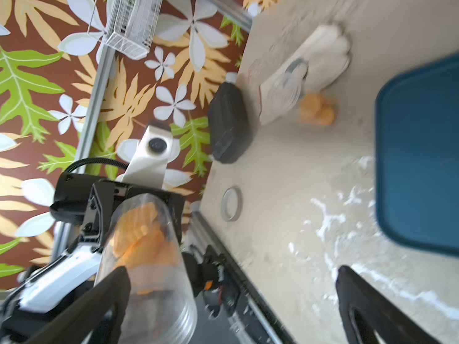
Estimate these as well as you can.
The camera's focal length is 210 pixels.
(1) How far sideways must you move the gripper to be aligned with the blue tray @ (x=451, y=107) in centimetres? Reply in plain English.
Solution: I'd say 26.4 cm right.
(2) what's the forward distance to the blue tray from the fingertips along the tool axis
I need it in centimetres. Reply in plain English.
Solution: 19.0 cm more.
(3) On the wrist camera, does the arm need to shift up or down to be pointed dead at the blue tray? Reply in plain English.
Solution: Shift up.
